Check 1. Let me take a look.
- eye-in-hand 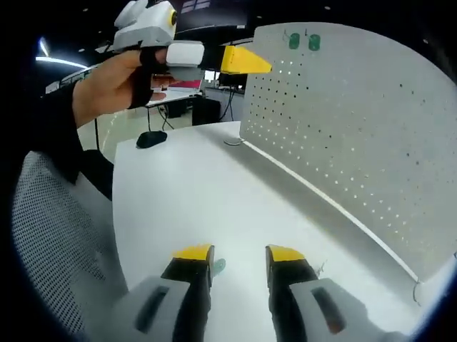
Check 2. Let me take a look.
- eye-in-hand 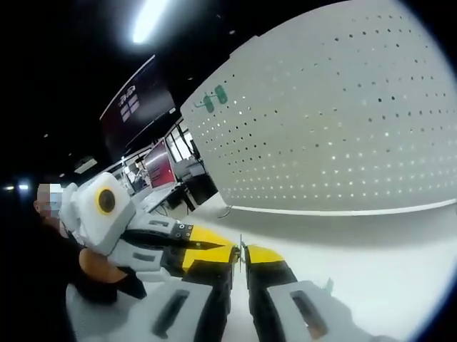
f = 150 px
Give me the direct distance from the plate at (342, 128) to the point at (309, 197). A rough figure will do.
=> Approximately 16 centimeters.
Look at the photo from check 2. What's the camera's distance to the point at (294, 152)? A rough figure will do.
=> Approximately 26 centimeters.
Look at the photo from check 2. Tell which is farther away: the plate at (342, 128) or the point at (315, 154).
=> The point at (315, 154).
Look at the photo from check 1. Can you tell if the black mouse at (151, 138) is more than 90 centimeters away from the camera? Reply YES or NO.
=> NO.
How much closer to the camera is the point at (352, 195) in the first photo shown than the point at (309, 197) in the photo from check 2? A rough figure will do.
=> 5 centimeters.
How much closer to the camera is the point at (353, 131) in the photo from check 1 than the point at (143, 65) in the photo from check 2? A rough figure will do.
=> 29 centimeters.
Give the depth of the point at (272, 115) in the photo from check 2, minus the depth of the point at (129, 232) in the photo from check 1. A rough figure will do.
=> 8 centimeters.
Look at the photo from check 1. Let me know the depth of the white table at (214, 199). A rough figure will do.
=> Approximately 25 centimeters.
